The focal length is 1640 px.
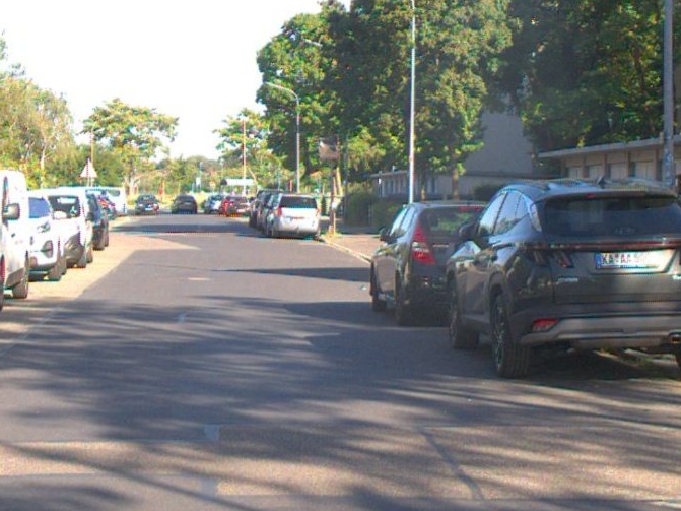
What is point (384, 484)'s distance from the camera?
911cm

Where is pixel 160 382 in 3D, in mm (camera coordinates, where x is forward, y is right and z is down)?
(14097, -1548, 1037)

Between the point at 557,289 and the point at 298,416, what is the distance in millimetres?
2862

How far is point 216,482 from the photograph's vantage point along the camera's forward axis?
364 inches

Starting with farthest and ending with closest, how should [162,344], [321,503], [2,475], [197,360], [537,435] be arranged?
[162,344], [197,360], [537,435], [2,475], [321,503]

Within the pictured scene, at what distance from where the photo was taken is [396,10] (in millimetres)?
57562

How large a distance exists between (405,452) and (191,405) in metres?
2.74

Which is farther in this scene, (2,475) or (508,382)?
(508,382)

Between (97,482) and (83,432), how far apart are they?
219 centimetres

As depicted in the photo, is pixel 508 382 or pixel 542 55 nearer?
pixel 508 382

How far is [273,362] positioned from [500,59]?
4531 centimetres

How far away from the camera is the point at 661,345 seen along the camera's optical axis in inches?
550

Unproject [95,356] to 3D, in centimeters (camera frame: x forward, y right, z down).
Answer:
(1645, -246, 97)

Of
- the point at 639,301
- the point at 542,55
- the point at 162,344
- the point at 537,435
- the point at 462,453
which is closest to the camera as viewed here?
the point at 462,453

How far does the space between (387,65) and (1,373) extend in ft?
148

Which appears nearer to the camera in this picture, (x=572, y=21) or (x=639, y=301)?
(x=639, y=301)

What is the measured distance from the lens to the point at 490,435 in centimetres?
1104

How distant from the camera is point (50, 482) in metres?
9.09

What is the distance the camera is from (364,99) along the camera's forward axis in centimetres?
6004

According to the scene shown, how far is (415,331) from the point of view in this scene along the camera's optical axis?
1965cm

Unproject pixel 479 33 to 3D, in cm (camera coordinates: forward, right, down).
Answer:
(5952, 502, -766)

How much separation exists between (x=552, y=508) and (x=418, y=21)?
50.0m

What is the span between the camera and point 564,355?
47.5ft
